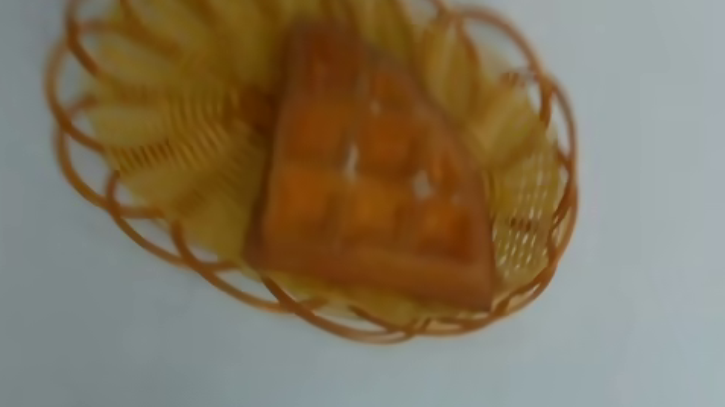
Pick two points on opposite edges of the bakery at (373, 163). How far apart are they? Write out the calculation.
Actual span: about 7.5 cm
Edges: (274, 142), (483, 188)
Apparent span = sqrt((483 - 274)^2 + (188 - 142)^2) = 214 px
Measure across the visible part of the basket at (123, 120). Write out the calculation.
Actual span: about 19.2 cm
Edges: (58, 159), (575, 159)
Apparent span = 575 - 58 = 517 px
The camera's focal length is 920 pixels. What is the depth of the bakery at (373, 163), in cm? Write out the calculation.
Distance from the camera = focal length * actual span / apparent span = 920 * 7.5 / 214 = 32.2 cm
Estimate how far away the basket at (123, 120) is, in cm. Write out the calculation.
Distance from the camera = focal length * actual span / apparent span = 920 * 19.2 / 517 = 34.2 cm
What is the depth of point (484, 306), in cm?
33.4
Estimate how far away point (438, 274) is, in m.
0.324
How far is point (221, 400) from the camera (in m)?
0.356
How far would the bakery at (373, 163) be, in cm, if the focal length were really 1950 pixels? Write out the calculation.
Distance from the camera = focal length * actual span / apparent span = 1950 * 7.5 / 214 = 68.3 cm
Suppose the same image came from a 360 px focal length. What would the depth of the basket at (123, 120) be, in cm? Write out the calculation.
Distance from the camera = focal length * actual span / apparent span = 360 * 19.2 / 517 = 13.4 cm
